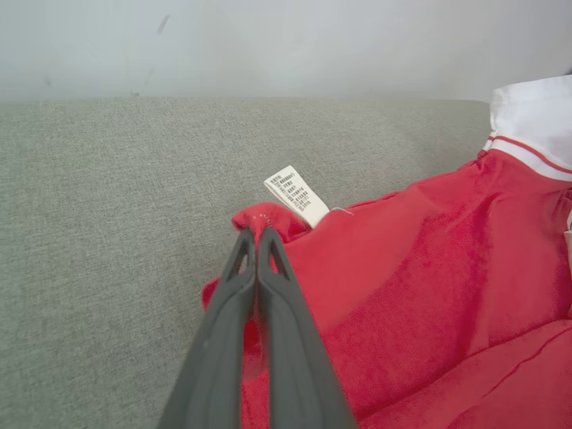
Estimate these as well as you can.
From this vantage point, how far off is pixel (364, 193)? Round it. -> 9 inches
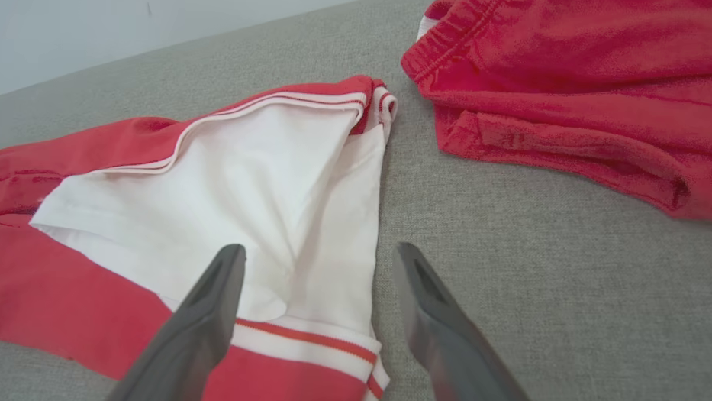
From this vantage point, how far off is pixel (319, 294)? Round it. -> 6 inches
